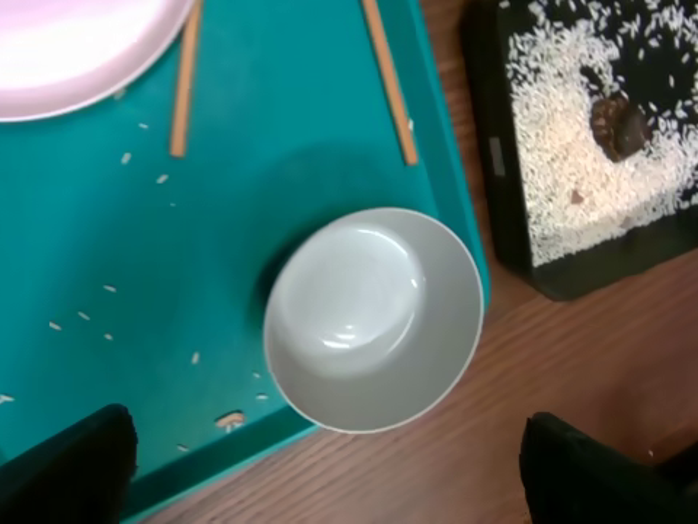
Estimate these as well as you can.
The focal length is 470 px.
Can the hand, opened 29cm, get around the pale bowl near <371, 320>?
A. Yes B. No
A.
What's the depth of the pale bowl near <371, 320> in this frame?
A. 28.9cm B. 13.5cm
A.
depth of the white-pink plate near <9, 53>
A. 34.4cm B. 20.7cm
B.
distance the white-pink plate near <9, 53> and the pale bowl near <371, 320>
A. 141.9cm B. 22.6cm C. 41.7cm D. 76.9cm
B.
